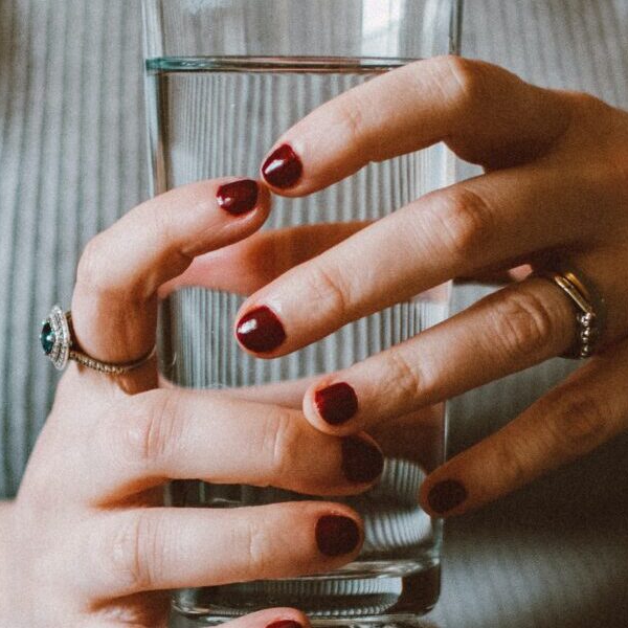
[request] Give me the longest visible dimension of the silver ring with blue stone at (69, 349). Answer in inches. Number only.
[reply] 1
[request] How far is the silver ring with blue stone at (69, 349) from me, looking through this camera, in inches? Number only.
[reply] 10
